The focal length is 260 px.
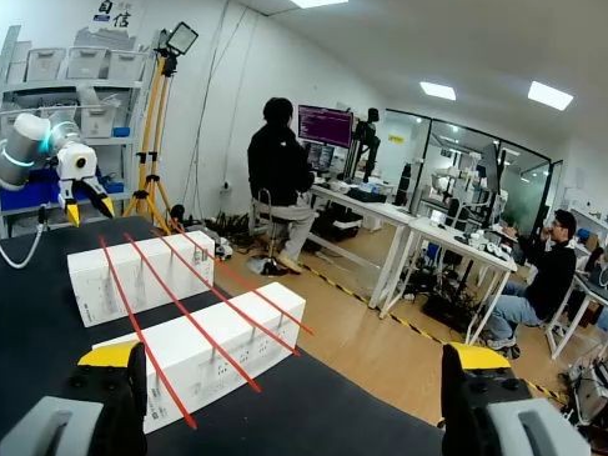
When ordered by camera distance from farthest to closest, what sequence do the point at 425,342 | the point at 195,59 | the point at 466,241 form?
the point at 195,59 → the point at 425,342 → the point at 466,241

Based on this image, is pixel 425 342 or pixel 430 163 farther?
pixel 430 163

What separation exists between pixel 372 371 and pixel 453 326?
980 mm

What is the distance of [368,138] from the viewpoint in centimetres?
309.9

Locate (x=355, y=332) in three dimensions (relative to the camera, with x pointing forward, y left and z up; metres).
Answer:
(1.628, -0.344, -0.693)

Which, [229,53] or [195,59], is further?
[229,53]

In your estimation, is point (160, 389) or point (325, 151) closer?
point (160, 389)

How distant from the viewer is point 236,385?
298 millimetres

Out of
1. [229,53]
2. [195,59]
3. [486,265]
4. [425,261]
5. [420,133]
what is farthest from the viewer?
[420,133]

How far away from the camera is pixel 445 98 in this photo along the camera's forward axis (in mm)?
3926

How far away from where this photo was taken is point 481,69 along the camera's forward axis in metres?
2.262

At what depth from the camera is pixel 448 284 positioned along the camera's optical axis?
2.439 meters

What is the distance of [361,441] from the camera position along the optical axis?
253mm

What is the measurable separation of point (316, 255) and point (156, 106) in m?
2.154

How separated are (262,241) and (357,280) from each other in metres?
1.043

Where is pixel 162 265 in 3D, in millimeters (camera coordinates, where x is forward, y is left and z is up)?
(403, 242, -64)

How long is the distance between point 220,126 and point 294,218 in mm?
1507

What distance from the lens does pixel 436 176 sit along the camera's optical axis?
2.815 metres

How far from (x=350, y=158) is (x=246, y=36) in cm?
193.8

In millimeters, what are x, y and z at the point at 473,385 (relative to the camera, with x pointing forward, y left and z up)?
(63, -58, -52)

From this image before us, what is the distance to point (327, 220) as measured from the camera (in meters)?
3.215

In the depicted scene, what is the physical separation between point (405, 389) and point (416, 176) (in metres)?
4.943

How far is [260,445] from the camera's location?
0.230 meters
